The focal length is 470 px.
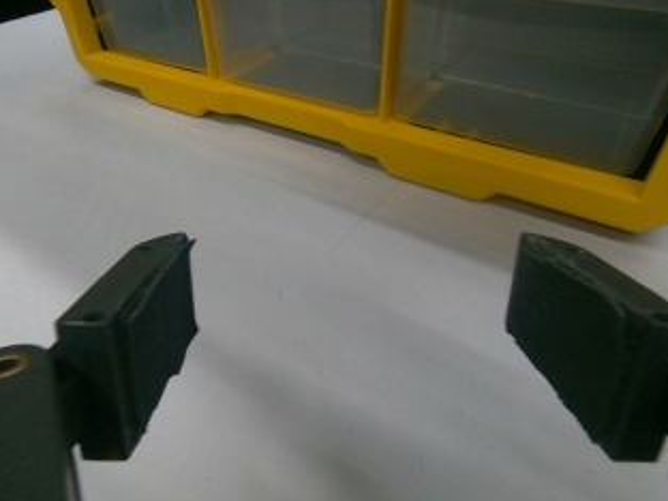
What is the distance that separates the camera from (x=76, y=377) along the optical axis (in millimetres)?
65

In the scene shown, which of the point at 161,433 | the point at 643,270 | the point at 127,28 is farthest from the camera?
the point at 127,28

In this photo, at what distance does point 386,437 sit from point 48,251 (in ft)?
0.557

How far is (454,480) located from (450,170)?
0.143 metres

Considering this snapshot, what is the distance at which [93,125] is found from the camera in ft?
0.984

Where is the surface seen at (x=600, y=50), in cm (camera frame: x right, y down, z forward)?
(10.0, -7.6, 17.9)

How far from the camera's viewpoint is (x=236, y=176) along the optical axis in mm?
253

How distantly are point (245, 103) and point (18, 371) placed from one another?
0.247m

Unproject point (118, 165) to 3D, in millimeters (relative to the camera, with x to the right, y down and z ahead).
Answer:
(-124, -49, 262)

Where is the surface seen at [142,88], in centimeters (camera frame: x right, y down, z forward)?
(-13.5, -11.4, 32.0)

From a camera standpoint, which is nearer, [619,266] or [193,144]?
[619,266]

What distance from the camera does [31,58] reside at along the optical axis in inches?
15.69

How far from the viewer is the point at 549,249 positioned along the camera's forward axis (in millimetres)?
92

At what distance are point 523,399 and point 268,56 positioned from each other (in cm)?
21.7

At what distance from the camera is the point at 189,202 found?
235mm

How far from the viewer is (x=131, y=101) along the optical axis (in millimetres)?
329

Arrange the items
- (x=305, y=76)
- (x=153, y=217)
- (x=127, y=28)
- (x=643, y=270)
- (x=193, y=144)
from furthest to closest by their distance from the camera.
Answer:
(x=127, y=28), (x=193, y=144), (x=305, y=76), (x=153, y=217), (x=643, y=270)

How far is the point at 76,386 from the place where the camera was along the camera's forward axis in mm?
65

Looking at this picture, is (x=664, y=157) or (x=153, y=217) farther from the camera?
(x=153, y=217)

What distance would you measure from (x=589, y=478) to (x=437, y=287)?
8.0 cm

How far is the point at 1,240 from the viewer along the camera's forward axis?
21.1cm

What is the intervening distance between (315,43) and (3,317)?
192mm

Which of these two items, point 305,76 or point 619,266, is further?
point 305,76
